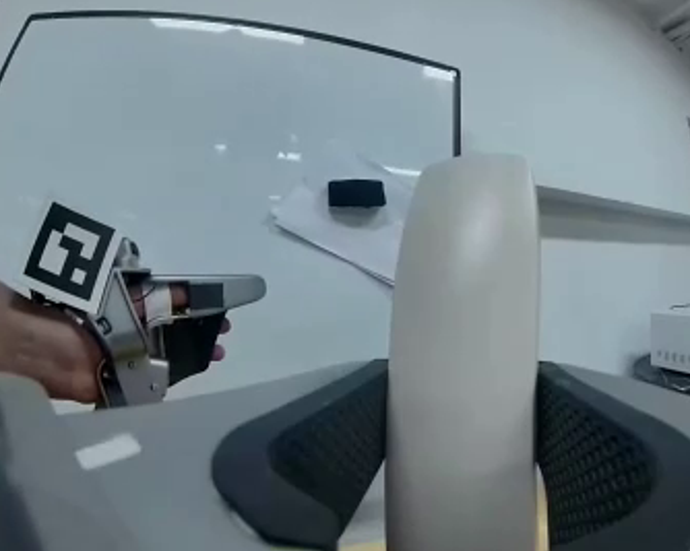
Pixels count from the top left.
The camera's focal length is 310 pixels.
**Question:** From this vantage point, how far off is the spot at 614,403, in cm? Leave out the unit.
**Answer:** 5.3

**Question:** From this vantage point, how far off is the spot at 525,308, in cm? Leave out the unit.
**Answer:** 8.3

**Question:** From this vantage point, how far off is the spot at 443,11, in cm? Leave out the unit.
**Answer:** 85.2

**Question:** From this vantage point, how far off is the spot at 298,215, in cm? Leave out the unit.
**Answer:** 63.3

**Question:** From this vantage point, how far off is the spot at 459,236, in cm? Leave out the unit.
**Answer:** 8.9

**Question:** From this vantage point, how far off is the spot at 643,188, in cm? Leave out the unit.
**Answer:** 94.9

